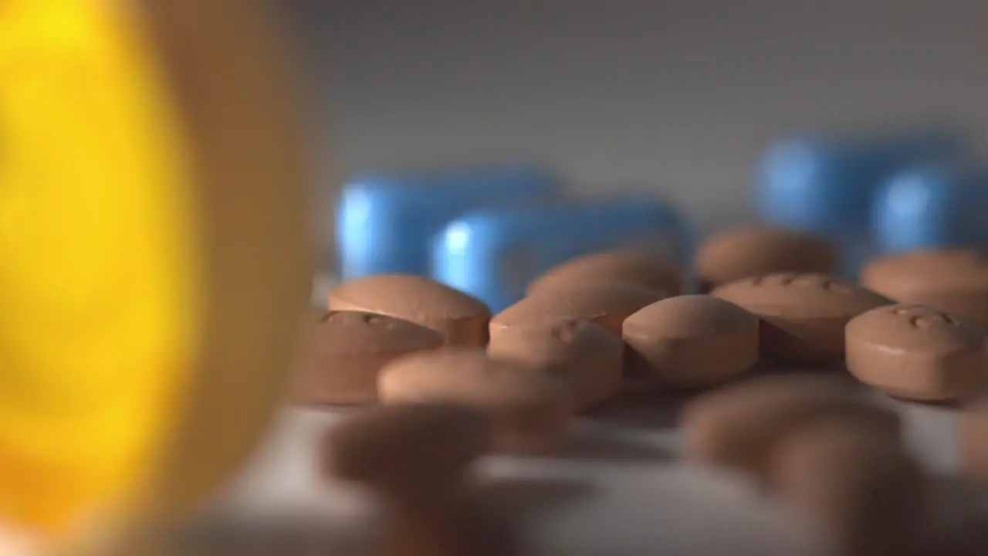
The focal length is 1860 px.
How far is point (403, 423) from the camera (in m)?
0.08
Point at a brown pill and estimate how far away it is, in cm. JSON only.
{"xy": [765, 417], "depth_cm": 8.4}
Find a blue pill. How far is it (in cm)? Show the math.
Position in the image: (547, 242)
Opposite edges: (433, 266), (680, 217)
Apparent size = √((680 - 433)² + (266 - 217)²) = 252 px
Actual size ≈ 1.6 cm
Distance from the camera = focal length · actual size / apparent size = 1860 · 1.6 / 252 = 11.8 cm
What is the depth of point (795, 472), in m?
0.08
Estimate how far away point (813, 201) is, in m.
0.15
